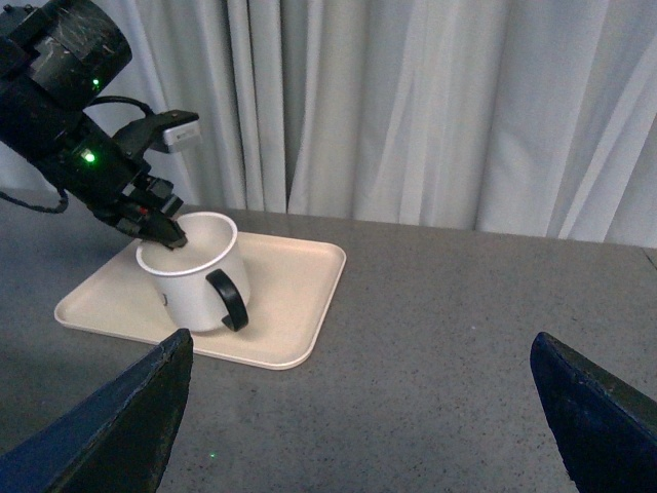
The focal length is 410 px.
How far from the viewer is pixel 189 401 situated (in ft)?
1.220

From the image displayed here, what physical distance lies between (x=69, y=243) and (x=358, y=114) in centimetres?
47.6

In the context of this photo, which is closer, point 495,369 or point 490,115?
point 495,369

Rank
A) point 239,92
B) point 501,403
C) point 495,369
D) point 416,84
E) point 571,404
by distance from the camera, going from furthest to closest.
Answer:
point 239,92, point 416,84, point 495,369, point 501,403, point 571,404

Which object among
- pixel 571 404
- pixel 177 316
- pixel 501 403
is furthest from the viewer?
pixel 177 316

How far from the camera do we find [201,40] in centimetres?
55.4

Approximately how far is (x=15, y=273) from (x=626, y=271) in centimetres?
81.7

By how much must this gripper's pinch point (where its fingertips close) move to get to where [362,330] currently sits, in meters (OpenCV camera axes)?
(0.029, 0.063, 0.346)

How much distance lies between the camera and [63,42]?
0.931ft

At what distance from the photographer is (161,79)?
0.601 m

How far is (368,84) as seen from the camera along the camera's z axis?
53.3cm

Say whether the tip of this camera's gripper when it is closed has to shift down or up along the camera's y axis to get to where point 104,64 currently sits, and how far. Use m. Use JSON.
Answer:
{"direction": "up", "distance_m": 0.163}

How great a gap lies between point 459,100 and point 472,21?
0.093 metres

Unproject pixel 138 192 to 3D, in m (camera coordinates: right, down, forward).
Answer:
(-0.177, -0.055, 0.377)

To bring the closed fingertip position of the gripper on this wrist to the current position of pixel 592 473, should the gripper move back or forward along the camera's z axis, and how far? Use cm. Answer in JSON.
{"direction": "back", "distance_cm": 2.1}

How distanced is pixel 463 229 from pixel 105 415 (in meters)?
0.632

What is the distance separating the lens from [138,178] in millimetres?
371

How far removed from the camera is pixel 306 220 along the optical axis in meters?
0.672

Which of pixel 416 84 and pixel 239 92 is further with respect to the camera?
pixel 239 92

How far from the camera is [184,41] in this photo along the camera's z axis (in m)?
0.582

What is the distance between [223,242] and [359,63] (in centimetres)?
29.4

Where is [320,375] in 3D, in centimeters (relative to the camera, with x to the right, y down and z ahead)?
(-0.8, 12.0, 39.4)

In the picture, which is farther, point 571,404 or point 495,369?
point 495,369

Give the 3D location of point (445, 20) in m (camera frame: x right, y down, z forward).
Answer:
(0.134, -0.266, 0.467)

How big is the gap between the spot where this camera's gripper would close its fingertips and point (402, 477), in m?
0.262

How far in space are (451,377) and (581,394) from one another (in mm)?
328

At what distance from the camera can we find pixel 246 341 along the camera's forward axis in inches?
17.00
